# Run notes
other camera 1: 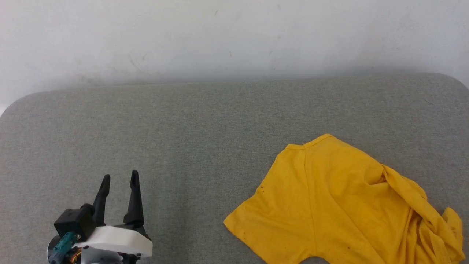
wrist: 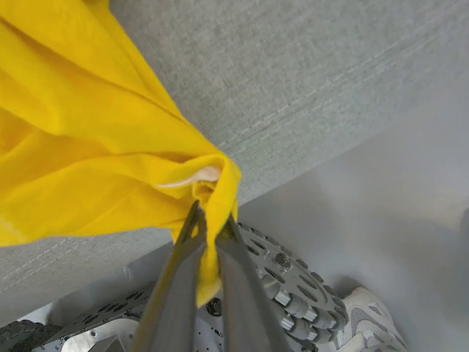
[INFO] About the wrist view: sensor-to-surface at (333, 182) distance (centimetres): 40.8
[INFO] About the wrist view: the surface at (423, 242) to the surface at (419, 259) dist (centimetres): 2.8
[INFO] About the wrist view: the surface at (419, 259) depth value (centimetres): 39.6
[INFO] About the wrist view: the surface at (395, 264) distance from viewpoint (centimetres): 39.6
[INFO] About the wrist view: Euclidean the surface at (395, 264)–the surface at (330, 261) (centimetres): 9.9
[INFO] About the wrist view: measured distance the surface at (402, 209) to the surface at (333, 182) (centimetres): 11.0
